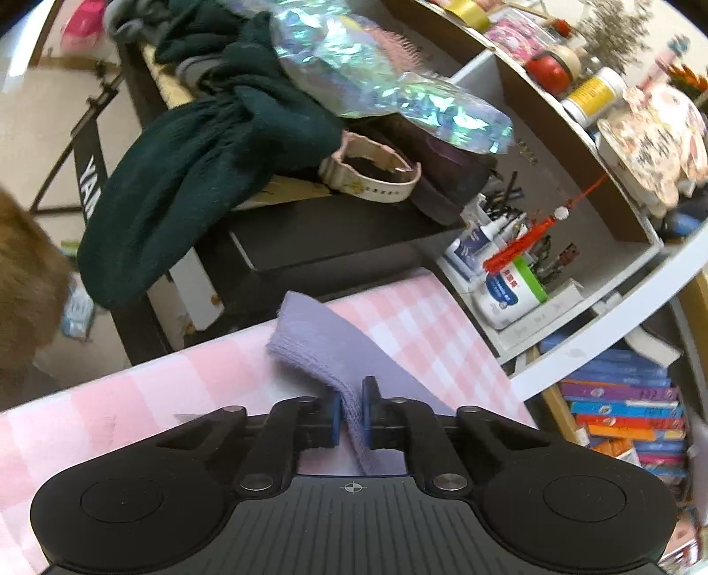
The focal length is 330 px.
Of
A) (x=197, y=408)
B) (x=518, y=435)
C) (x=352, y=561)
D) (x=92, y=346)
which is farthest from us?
(x=92, y=346)

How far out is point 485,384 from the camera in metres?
0.330

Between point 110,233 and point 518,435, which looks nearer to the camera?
point 518,435

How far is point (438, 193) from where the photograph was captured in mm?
303

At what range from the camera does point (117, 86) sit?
1.870 feet

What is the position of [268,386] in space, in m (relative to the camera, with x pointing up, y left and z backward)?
(-0.036, 0.039, -0.142)

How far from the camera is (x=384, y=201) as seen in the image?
0.263 meters

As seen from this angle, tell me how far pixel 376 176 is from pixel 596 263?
1.605 feet

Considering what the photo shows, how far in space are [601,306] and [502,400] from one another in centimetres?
20.9

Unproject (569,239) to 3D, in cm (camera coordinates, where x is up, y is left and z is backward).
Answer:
(13.1, -42.3, -54.3)

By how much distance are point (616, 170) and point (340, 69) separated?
15.33 inches

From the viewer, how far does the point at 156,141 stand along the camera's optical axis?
0.161 meters

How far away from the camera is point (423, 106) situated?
0.758 feet

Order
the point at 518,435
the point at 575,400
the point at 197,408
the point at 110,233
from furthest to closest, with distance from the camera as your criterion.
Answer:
the point at 575,400 → the point at 110,233 → the point at 197,408 → the point at 518,435

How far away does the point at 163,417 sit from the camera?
99 millimetres

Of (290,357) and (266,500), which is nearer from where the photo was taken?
(266,500)

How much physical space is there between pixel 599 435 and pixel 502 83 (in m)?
0.634

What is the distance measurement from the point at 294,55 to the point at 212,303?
0.162 metres

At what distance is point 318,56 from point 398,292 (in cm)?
20.6

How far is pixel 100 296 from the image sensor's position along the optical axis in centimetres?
19.9

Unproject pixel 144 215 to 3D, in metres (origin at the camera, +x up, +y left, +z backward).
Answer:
(0.054, 0.126, -0.164)

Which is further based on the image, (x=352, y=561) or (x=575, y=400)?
(x=575, y=400)

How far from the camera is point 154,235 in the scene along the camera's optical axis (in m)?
0.167
